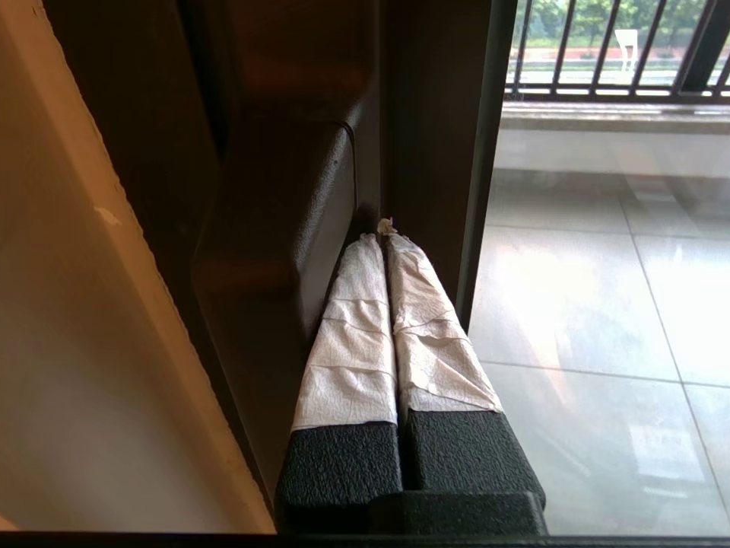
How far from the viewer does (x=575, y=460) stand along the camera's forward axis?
3.929ft

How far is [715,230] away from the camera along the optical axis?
1.820 metres

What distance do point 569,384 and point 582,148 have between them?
1.012 meters

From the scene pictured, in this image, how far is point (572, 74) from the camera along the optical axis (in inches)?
76.88

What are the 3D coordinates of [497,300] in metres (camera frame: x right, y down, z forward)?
(0.416, 0.083, 1.586)

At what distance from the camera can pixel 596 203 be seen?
194.7cm

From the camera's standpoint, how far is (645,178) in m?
1.963

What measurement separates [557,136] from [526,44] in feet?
1.207

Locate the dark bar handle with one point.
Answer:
(283, 259)

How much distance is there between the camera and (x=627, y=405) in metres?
1.302

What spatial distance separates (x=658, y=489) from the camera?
44.70 inches

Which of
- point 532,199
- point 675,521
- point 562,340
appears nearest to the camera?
point 675,521

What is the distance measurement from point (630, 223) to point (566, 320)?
23.13 inches

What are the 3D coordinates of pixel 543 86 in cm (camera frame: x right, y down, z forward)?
(69.6, -73.5, 198.4)

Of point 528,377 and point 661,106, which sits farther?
point 661,106

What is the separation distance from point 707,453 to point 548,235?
2.801 ft

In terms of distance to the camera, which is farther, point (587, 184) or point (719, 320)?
point (587, 184)

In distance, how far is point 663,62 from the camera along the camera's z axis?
1.868m
